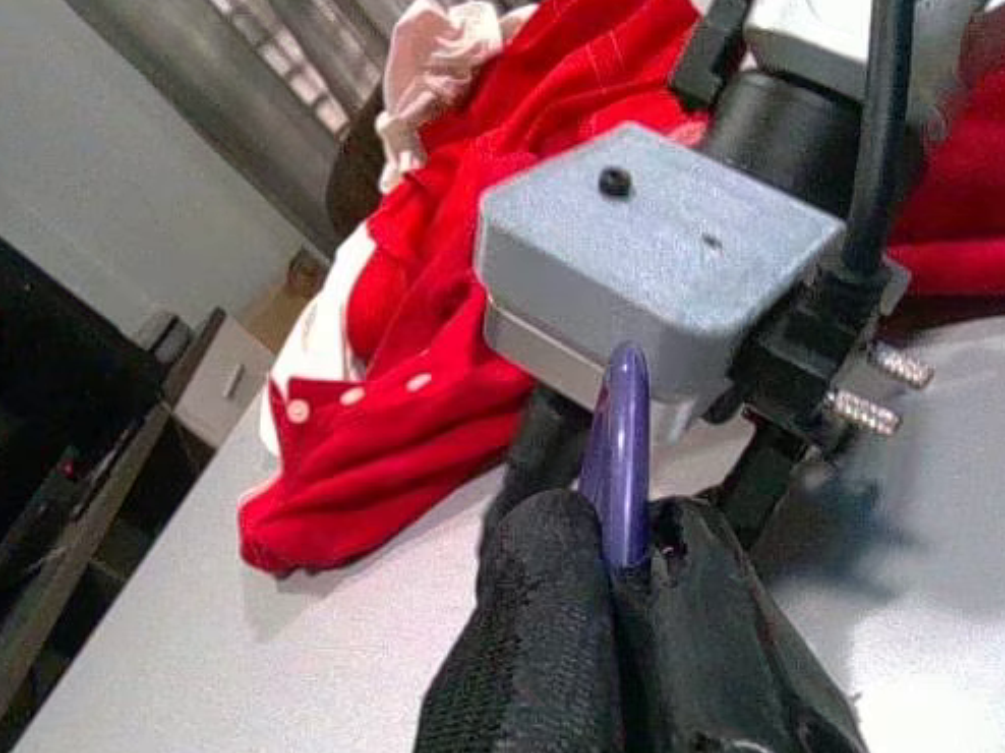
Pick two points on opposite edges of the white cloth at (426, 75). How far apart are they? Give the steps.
Real span ≈ 5.7 cm
Edges: (391, 50), (458, 99)
Span in the image = √((458 − 391)² + (99 − 50)²) = 83 px
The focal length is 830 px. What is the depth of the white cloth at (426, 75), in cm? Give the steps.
Depth = focal length × real span ÷ span in the image = 830 × 5.7 ÷ 83 = 57.0 cm
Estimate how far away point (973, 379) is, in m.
0.212
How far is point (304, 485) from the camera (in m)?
0.410
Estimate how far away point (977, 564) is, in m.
0.183
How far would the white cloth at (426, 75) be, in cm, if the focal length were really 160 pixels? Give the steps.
Depth = focal length × real span ÷ span in the image = 160 × 5.7 ÷ 83 = 11.0 cm
